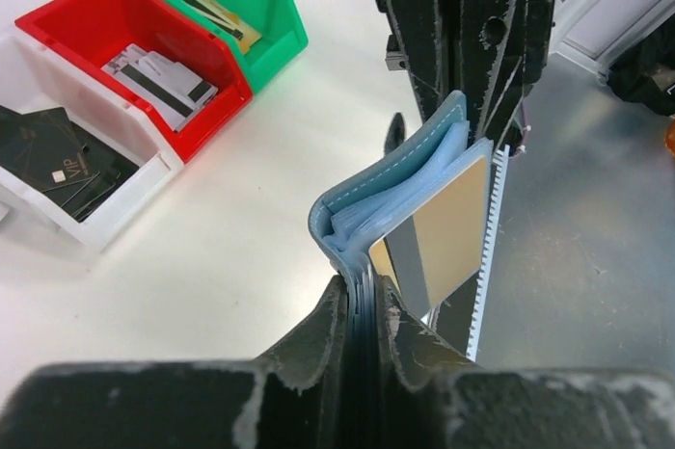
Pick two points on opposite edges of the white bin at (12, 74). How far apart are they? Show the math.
Real size ≈ 13.6 cm
Edges: (8, 202), (91, 78)
Size in pixels = √((91 - 8)² + (202 - 78)²) = 149 px
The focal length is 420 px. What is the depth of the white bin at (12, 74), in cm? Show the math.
Depth = focal length × real size / size in pixels = 420 × 13.6 / 149 = 38.3 cm
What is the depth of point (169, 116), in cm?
44.5
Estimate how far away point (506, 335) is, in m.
0.510
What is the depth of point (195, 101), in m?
0.463
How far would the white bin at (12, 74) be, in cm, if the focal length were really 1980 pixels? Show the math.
Depth = focal length × real size / size in pixels = 1980 × 13.6 / 149 = 180.7 cm
